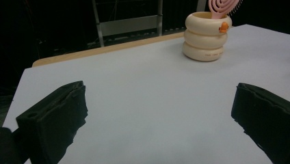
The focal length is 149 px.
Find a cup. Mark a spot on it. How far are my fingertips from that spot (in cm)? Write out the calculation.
Where the fingertips would meet: at (157, 91), depth ≈ 11.4 cm
Cup: at (206, 37), depth ≈ 33.0 cm
Forward = object depth − fingertip depth = 33.0 − 11.4 = 21.6 cm
Right of the fingertips ≈ 12.7 cm
Down from the fingertips ≈ -10.8 cm
Total distance = √(forward² + right² + down²) = √(21.6² + 12.7² + (-10.8)²) = 27.3 cm
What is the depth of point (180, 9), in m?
2.31
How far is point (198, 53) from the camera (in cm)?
35.3
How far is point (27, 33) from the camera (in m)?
1.10
